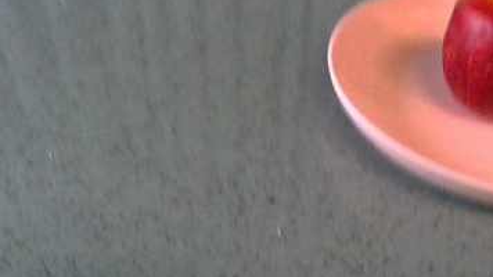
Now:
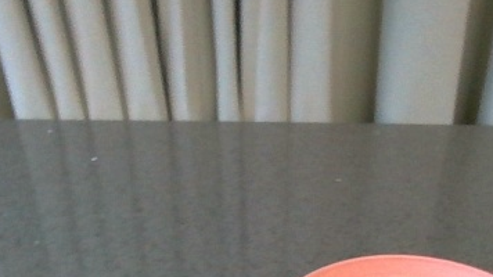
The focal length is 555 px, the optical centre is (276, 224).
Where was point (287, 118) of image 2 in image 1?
out of view
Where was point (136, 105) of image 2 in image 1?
out of view
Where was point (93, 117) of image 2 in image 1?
out of view
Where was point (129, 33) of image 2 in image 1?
out of view
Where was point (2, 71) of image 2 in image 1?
out of view
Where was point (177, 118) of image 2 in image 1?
out of view
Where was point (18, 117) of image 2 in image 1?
out of view
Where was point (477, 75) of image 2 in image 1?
out of view
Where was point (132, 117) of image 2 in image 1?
out of view
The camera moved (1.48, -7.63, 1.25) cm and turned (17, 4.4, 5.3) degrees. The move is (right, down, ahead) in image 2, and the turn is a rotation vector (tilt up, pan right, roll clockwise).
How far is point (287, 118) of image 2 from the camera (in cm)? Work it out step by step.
Match in image 1: out of view, so can't triangulate
Depth ≈ 69.1 cm
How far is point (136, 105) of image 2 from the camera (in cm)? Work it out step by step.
Match in image 1: out of view, so can't triangulate
Depth ≈ 68.0 cm
